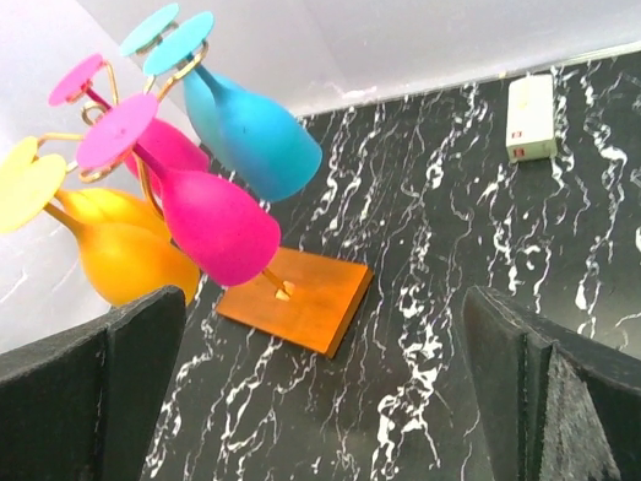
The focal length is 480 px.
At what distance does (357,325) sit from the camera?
1.904ft

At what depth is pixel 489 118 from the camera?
66.0cm

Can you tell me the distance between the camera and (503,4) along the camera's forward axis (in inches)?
25.13

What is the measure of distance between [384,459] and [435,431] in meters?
0.059

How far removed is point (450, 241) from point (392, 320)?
120 mm

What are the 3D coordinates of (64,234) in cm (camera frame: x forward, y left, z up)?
(83.9, 43.3, 0.9)

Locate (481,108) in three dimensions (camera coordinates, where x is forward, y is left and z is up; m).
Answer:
(0.680, -0.231, 0.189)

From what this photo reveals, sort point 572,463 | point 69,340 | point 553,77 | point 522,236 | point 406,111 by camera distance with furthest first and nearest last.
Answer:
point 406,111 → point 553,77 → point 522,236 → point 69,340 → point 572,463

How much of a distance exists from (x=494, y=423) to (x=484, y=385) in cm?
1.0

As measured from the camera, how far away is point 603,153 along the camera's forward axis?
1.765 feet

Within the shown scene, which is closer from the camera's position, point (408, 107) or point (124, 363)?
point (124, 363)

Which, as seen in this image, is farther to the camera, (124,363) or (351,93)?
(351,93)

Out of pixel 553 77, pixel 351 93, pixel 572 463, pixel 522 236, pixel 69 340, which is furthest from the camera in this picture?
pixel 351 93

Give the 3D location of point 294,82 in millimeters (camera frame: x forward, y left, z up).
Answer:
(884, 46, 287)

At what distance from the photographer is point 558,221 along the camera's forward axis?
0.520 m

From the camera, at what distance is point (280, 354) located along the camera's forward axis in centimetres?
61.6

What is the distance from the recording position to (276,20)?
0.782m

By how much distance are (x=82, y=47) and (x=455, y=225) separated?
0.728m

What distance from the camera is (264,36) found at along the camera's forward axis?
0.816m

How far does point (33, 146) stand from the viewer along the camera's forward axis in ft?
1.483

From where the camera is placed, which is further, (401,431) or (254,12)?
(254,12)

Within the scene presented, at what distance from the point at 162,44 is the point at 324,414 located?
1.328 feet

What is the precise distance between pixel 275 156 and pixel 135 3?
22.79 inches
